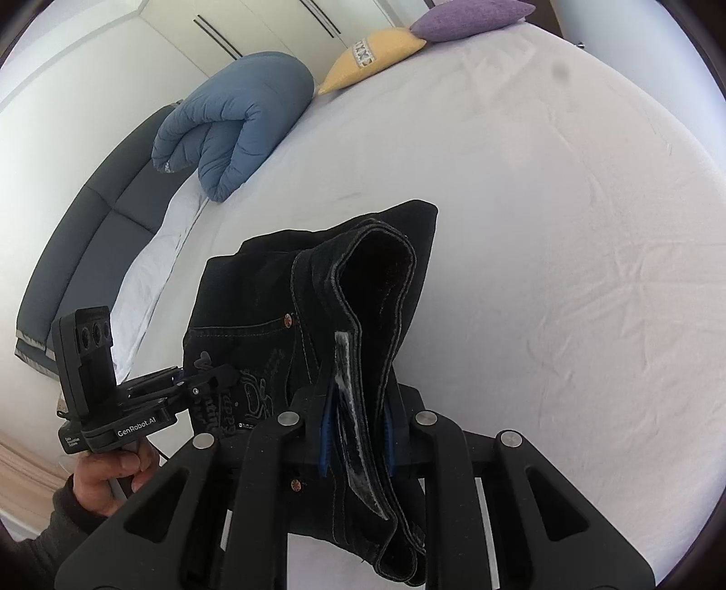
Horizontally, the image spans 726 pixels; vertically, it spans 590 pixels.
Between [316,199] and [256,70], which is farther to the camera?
[256,70]

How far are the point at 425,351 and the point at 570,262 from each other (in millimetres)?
122

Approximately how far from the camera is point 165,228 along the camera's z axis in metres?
1.07

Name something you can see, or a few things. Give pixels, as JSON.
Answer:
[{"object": "pants", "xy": [254, 300]}]

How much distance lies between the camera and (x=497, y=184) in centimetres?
22.0

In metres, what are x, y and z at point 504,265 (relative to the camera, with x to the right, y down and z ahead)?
(0.105, -0.024, 0.182)

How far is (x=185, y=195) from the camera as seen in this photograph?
3.608ft

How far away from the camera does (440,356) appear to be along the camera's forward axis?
0.584ft

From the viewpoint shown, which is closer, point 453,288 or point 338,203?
point 453,288

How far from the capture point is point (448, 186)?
9.99 inches

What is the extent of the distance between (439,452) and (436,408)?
0.11 metres

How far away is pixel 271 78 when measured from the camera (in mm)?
750

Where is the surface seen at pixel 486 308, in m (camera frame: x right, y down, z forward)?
(0.087, 0.007, 0.176)

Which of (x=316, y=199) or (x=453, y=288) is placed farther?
(x=316, y=199)

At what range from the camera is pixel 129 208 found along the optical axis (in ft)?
3.66

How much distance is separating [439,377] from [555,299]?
3.65 inches

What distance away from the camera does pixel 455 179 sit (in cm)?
25.4

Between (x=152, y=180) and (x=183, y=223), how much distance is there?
55.3cm
